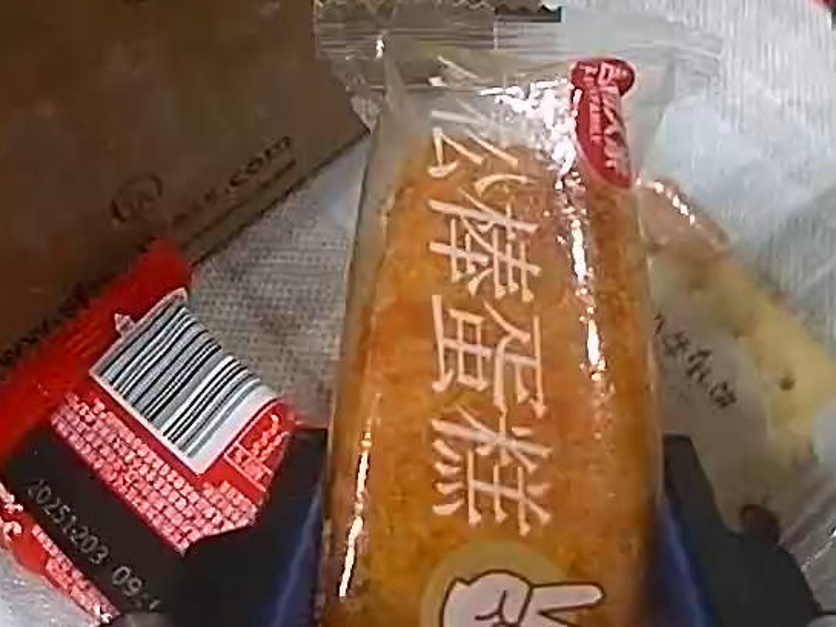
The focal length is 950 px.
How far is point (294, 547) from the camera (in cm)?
9.7
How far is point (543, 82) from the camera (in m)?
0.152
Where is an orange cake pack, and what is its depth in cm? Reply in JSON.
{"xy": [487, 464], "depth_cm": 11.1}
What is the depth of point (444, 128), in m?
0.145
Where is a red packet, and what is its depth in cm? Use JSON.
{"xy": [119, 434], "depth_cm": 18.4}
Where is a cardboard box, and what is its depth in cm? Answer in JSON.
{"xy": [26, 49], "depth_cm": 14.5}
